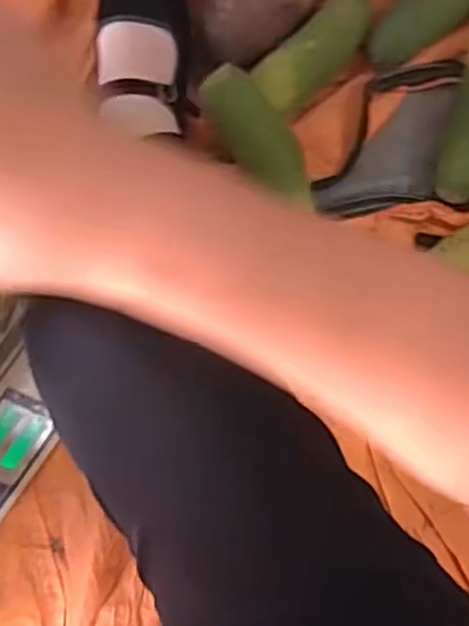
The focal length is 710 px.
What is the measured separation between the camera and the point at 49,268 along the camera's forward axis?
0.20 metres

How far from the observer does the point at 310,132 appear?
75.6cm

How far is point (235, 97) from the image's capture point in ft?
2.12

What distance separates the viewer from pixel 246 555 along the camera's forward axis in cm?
37.2

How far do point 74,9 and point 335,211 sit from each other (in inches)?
13.51

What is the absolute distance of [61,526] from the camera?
730mm

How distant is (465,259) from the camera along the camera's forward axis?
2.290 feet

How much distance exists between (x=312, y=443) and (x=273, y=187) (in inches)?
14.73

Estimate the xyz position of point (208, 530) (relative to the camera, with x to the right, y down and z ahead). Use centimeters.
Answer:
(-1.4, 11.5, 37.1)

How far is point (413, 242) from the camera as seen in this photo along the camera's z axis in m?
0.74

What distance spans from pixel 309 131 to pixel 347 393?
56.2cm

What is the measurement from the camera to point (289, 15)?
2.314 feet

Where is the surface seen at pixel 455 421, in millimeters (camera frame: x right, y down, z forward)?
(73, 36, 236)

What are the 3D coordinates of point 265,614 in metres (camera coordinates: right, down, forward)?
(0.016, 0.161, 0.374)

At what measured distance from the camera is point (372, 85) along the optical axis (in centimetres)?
75.4
